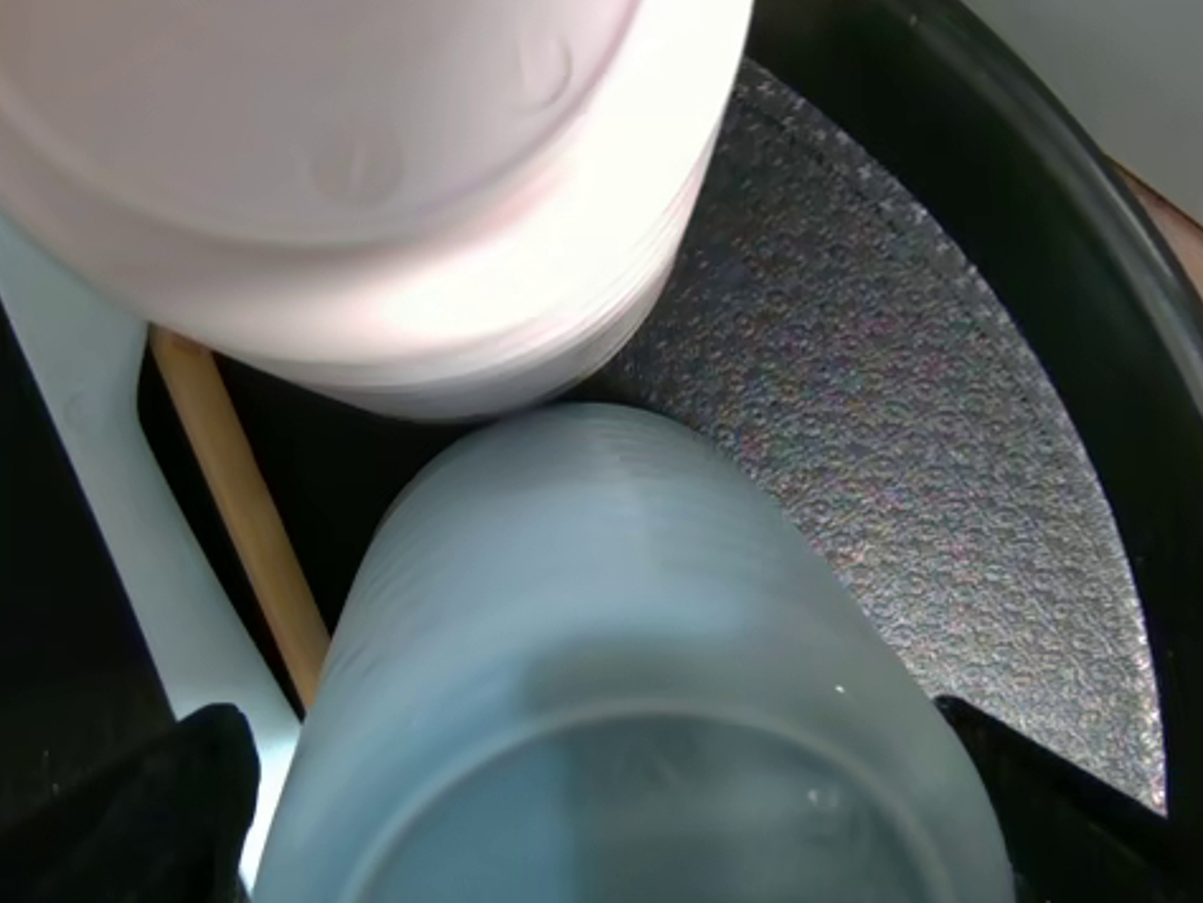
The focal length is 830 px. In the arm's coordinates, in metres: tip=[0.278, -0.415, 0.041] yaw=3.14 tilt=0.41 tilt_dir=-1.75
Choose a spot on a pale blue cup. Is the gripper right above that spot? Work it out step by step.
Pale blue cup: pixel (605, 681)
Going straight down, the gripper lands at: (559, 640)
Gap right in the image: about 0.000 m
Gap up in the image: about 0.019 m (as if seen from straight overhead; perspective puts the point's pixel below the landing spot)
Image right, in the arm's axes = (cos(yaw), sin(yaw)) = (cos(3.14), sin(3.14)) = (-1.000, 0.002)
Image up, in the arm's axes = (-sin(yaw), cos(yaw)) = (-0.002, -1.000)
Move = gap right * image right + gap up * image up = 0.000 * (-1.000, 0.002) + 0.019 * (-0.002, -1.000) = (0.000, -0.019) m
Goal = tip + move = (0.278, -0.415) + (0.000, -0.019) = (0.278, -0.434) m
Length of the move = sqrt(0.000^2 + (-0.019)^2) = 0.019 m
Lined up (within 0.02 m)? 0.019 < 0.02, so yes
